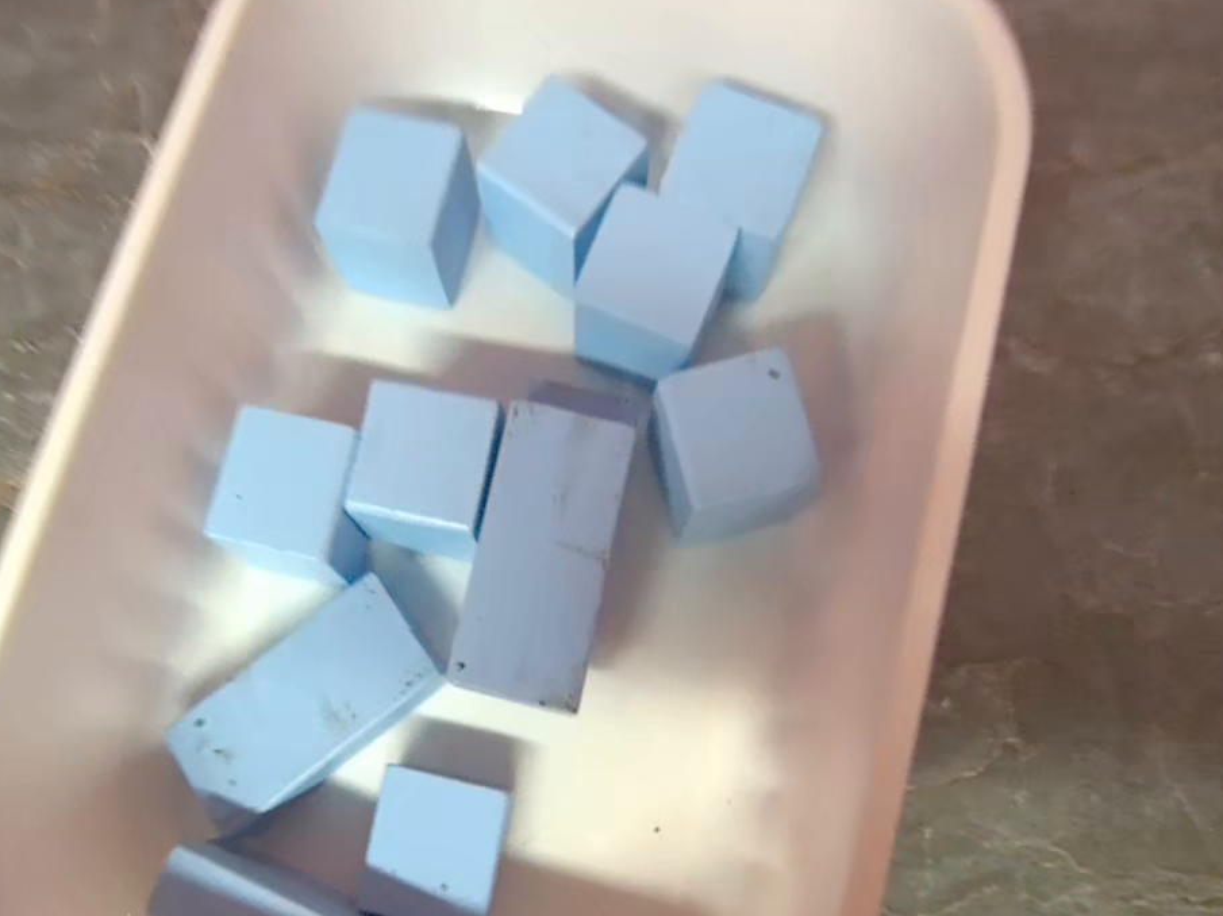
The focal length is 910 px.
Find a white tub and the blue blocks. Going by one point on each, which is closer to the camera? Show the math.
White tub: at (888, 634), depth: about 15.9 cm
Blue blocks: at (425, 465), depth: about 20.1 cm
Depths: 15.9 < 20.1
Closer to the camera: white tub
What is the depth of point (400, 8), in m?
0.21
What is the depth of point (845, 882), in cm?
14.7
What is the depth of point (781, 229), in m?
0.20
